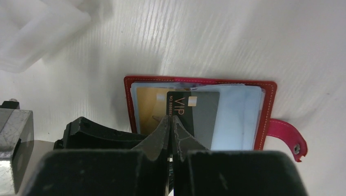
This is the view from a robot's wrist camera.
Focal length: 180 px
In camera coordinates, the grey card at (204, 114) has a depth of 7.4 inches.
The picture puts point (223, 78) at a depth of 7.0 inches.
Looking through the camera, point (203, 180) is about 1.2 inches away.
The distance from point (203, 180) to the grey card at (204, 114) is 6.3 inches.
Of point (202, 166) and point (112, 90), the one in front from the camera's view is point (202, 166).
